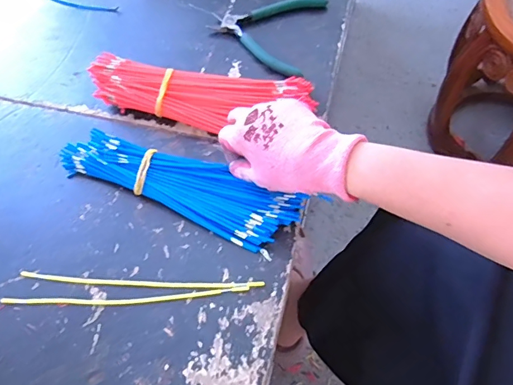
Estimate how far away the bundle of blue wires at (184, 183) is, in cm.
45.6
